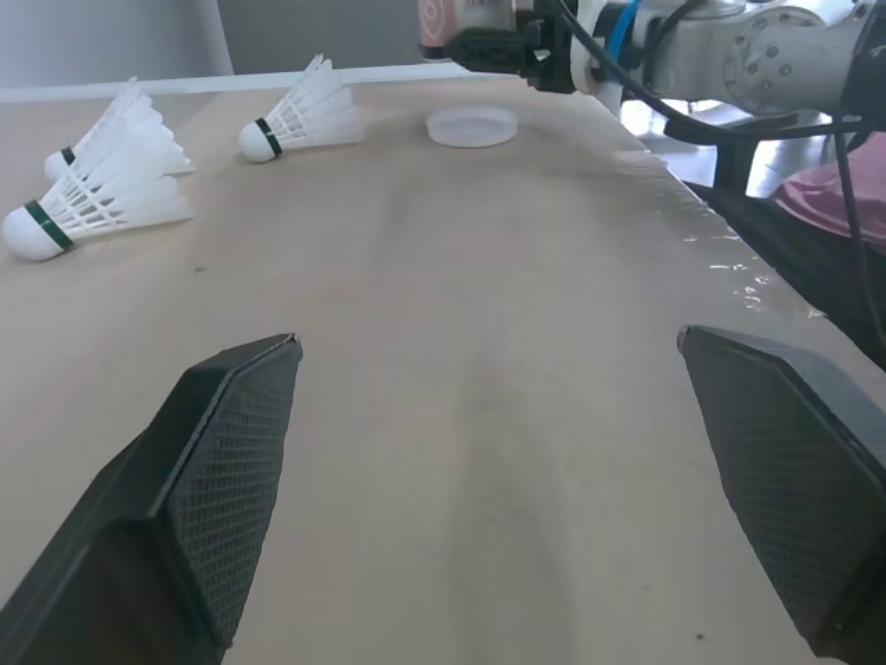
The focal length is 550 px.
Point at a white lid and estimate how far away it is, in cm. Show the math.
Pixel: (478, 125)
Edge pixels: (428, 127), (517, 127)
Size in the image = 517 − 428 = 89 px
Actual size ≈ 6.8 cm
Distance from the camera = focal length × actual size ÷ size in the image = 550 × 6.8 ÷ 89 = 42.0 cm
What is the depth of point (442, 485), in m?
0.15
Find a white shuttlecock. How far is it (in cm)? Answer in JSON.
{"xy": [319, 114], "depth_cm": 37.1}
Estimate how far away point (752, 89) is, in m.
0.30
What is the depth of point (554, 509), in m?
0.14
